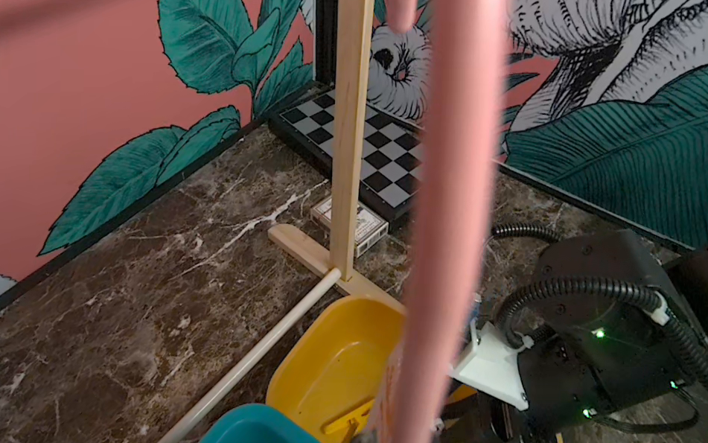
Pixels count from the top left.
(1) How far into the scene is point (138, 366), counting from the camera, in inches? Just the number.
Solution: 21.4
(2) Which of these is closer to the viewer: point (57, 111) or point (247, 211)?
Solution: point (57, 111)
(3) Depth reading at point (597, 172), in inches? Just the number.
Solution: 29.7
